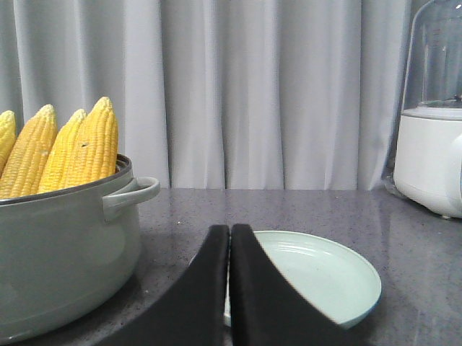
the light green plate at <333, 277> depth value (millimeters)	390
the corn at <24, 166> depth value (millimeters)	412
planar gripper move to the light green plate at <333, 277> (millimeters; count right and down as positive)	112, 185
the corn at <24, 166> sideways correction (millimeters; use signs: + is right)	-230
